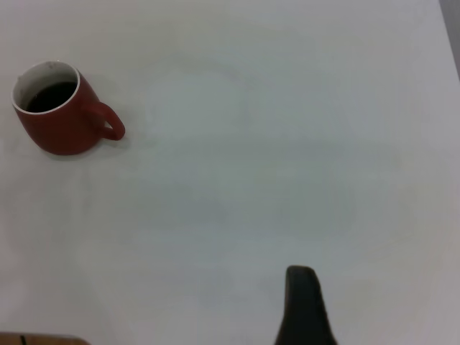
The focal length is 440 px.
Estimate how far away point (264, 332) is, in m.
0.46
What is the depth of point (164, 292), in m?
0.48
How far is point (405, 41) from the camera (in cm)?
65.7
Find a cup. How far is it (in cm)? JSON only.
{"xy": [61, 111], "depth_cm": 49.9}
